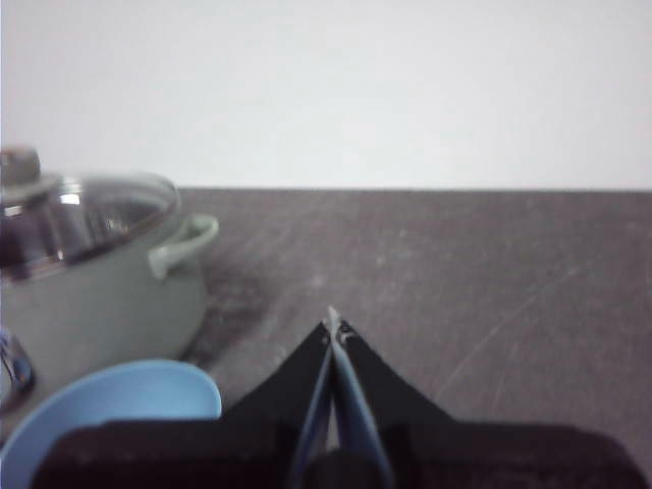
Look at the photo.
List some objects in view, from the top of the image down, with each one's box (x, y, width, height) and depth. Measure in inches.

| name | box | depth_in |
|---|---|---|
| pot with glass lid | [0, 148, 218, 290] | 12.0 |
| shiny metal object | [0, 328, 34, 88] | 11.1 |
| blue bowl | [0, 360, 221, 129] | 12.5 |

